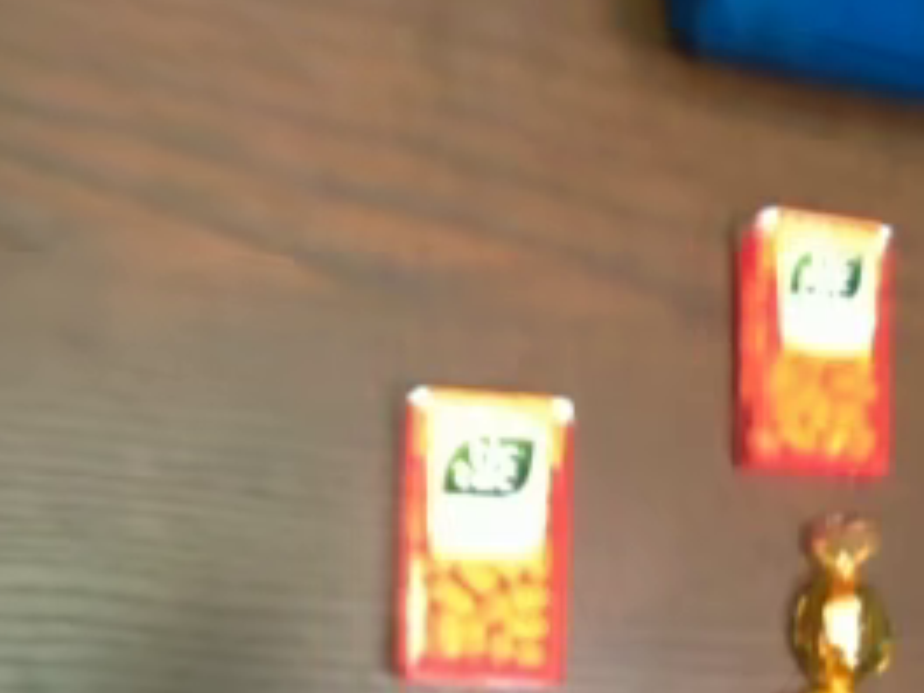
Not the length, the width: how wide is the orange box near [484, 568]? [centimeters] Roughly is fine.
4
